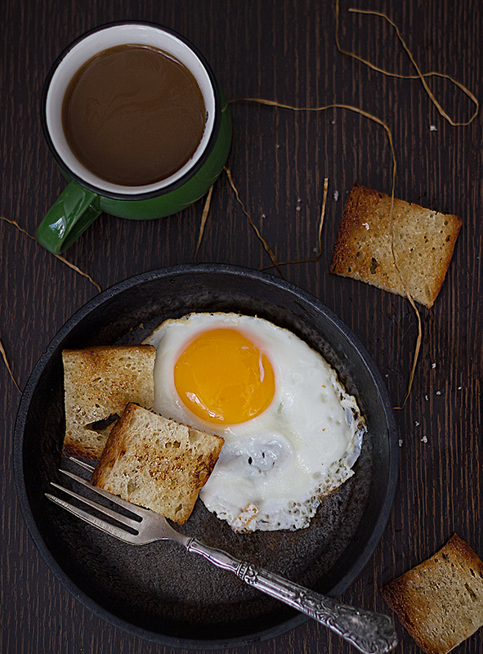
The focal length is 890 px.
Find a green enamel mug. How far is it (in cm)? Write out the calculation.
Pixel: (117, 194)
Edge pixels: (56, 253), (179, 34)
Apparent size = sqrt((179 - 56)^2 + (253 - 34)^2) = 251 px
Actual size ≈ 11.0 cm
Depth = focal length * actual size / apparent size = 890 * 11.0 / 251 = 39.0 cm
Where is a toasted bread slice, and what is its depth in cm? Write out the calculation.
Pixel: (157, 463)
Edge pixels: (105, 450), (209, 474)
Apparent size = sqrt((209 - 105)^2 + (474 - 450)^2) = 107 px
Actual size ≈ 4.9 cm
Depth = focal length * actual size / apparent size = 890 * 4.9 / 107 = 40.8 cm
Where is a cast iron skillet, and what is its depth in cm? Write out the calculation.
Pixel: (167, 569)
Edge pixels: (197, 647), (213, 265)
Apparent size = sqrt((213 - 197)^2 + (647 - 265)^2) = 382 px
Actual size ≈ 18.0 cm
Depth = focal length * actual size / apparent size = 890 * 18.0 / 382 = 41.9 cm
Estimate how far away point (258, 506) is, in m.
0.423
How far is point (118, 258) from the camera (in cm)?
44.1
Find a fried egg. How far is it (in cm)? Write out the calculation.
Pixel: (258, 416)
Edge pixels: (186, 316), (319, 503)
Apparent size = sqrt((319 - 186)^2 + (503 - 316)^2) = 229 px
Actual size ≈ 10.8 cm
Depth = focal length * actual size / apparent size = 890 * 10.8 / 229 = 42.0 cm
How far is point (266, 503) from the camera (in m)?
0.423
